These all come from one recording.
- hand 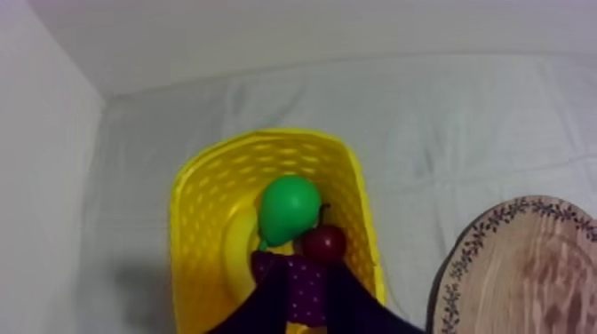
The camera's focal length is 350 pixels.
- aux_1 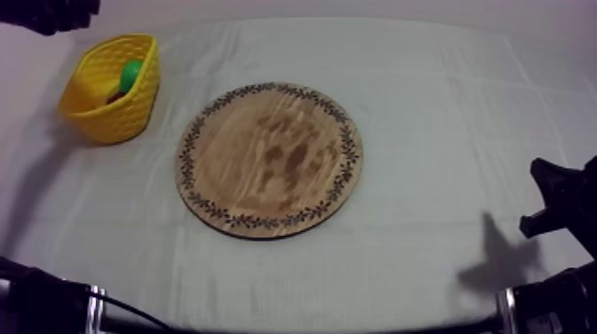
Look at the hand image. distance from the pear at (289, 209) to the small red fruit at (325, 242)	53 millimeters
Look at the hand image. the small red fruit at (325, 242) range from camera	361 millimeters
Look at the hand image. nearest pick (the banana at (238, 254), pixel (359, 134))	the banana at (238, 254)
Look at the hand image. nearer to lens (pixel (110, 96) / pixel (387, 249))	pixel (387, 249)
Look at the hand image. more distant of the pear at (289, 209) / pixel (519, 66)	pixel (519, 66)
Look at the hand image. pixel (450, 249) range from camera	388 millimeters
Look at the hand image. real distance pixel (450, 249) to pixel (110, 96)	593 millimeters
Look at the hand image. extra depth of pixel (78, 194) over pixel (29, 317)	153 millimeters
